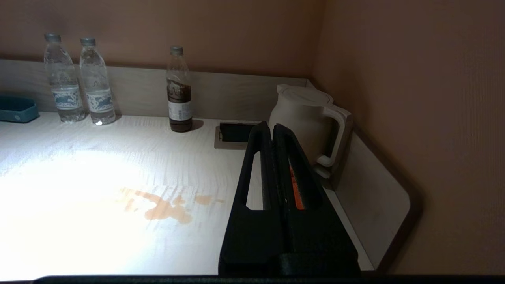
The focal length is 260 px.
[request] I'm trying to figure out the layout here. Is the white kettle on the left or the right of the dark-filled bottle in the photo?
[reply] right
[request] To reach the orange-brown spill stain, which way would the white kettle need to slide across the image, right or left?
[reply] left
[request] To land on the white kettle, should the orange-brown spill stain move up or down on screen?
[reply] up
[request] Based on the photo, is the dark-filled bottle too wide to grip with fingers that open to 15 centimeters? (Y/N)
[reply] N
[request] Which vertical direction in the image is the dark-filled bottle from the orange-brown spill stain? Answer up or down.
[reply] up
